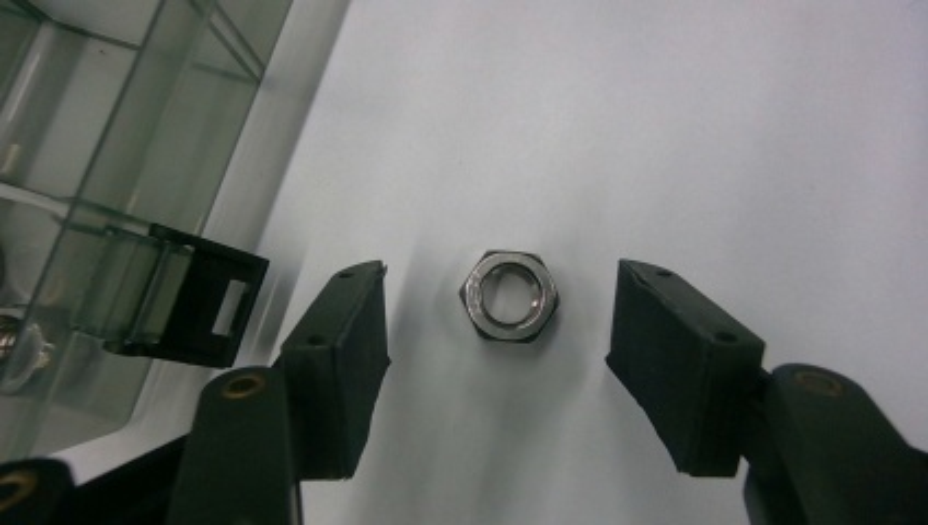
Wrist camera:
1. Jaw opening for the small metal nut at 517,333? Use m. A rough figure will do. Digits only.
0.02
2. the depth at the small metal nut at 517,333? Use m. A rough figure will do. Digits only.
0.11
